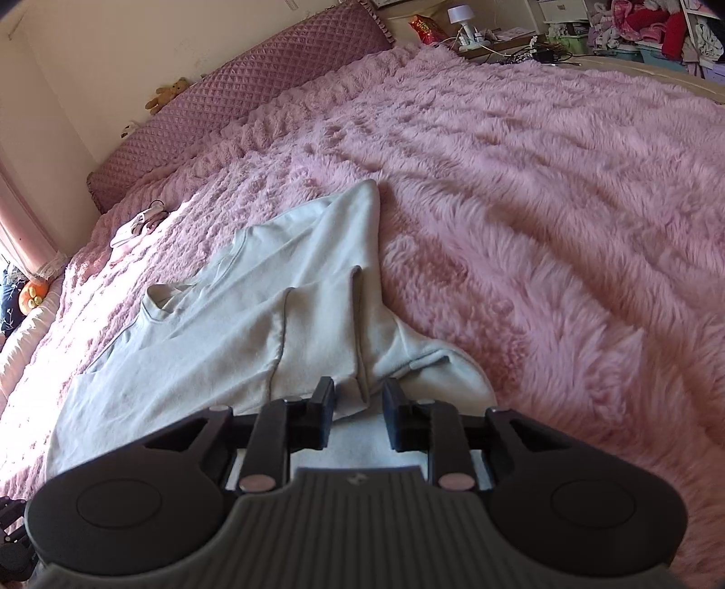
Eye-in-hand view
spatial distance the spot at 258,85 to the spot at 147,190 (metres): 0.81
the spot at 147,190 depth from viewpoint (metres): 1.47
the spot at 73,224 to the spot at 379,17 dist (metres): 2.10
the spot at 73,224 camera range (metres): 1.44
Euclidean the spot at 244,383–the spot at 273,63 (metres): 1.87
